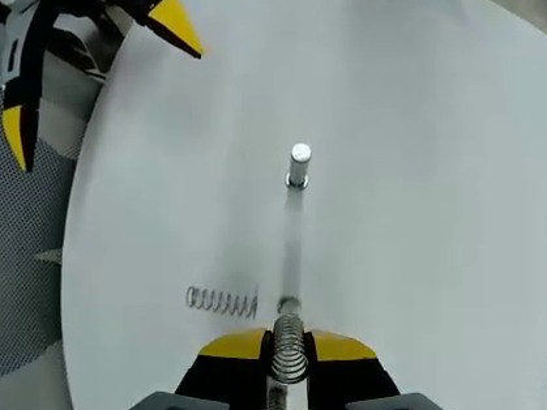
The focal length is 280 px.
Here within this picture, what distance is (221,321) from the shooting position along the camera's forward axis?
19.3 cm

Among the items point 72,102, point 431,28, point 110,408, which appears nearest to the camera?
point 110,408

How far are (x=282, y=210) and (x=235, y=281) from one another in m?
0.06

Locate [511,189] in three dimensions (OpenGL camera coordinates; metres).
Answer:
(0.242, 0.017, -0.205)

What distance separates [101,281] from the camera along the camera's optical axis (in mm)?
202

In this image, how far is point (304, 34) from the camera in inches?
9.68

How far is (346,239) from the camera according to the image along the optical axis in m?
0.20

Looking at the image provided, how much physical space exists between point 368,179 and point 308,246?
0.236 ft

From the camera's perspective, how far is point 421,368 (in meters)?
0.18

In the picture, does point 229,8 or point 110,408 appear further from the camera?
point 229,8

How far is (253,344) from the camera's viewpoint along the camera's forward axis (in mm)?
93

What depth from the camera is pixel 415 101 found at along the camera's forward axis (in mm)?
226

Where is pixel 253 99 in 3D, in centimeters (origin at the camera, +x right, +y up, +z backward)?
(-1.7, 9.2, -23.0)

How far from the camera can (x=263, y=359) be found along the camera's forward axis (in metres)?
0.08

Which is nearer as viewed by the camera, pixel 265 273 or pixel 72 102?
pixel 265 273

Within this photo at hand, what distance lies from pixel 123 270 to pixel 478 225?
0.31 meters

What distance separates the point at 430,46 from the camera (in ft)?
0.79

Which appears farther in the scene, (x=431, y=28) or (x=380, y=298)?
(x=431, y=28)

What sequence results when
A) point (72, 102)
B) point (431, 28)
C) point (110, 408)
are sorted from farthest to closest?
1. point (431, 28)
2. point (72, 102)
3. point (110, 408)

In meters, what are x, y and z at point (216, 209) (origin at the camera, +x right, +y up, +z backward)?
(-0.044, -0.003, -0.211)

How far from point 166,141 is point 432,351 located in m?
0.29

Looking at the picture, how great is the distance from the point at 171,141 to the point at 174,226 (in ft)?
0.24

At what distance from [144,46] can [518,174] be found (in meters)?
0.44
